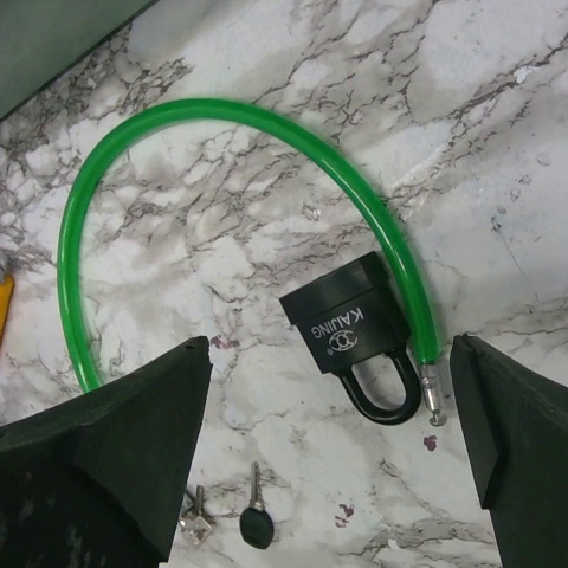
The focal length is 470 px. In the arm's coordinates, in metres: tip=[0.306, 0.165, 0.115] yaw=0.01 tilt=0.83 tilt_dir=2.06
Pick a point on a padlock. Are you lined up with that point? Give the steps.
Padlock: at (350, 317)
Where the gripper would land if it went straight down: (424, 300)
Gap right in the image: about -0.032 m
Gap up in the image: about -0.008 m
Image right, in the arm's axes = (cos(yaw), sin(yaw)) = (cos(0.01), sin(0.01)) = (1.000, 0.010)
Image up, in the arm's axes = (-sin(yaw), cos(yaw)) = (-0.010, 1.000)
Move = gap right * image right + gap up * image up = -0.032 * (1.000, 0.010) + (-0.008) * (-0.010, 1.000) = (-0.032, -0.008) m
Target = tip + move = (0.306, 0.165) + (-0.032, -0.008) = (0.274, 0.157) m
Distance to move = sqrt((-0.032)^2 + (-0.008)^2) = 0.033 m
Lined up (within 0.02 m)? 0.033 >= 0.02, so no
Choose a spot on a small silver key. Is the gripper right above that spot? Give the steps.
Small silver key: at (194, 521)
Where the gripper would land if it went straight down: (424, 300)
Gap right in the image: about -0.189 m
Gap up in the image: about -0.190 m
Image right, in the arm's axes = (cos(yaw), sin(yaw)) = (cos(0.01), sin(0.01)) = (1.000, 0.010)
Image up, in the arm's axes = (-sin(yaw), cos(yaw)) = (-0.010, 1.000)
Move = gap right * image right + gap up * image up = -0.189 * (1.000, 0.010) + (-0.190) * (-0.010, 1.000) = (-0.187, -0.192) m
Target = tip + move = (0.306, 0.165) + (-0.187, -0.192) = (0.119, -0.027) m
Distance to move = sqrt((-0.187)^2 + (-0.192)^2) = 0.268 m
Lined up (within 0.02 m)? 0.268 >= 0.02, so no
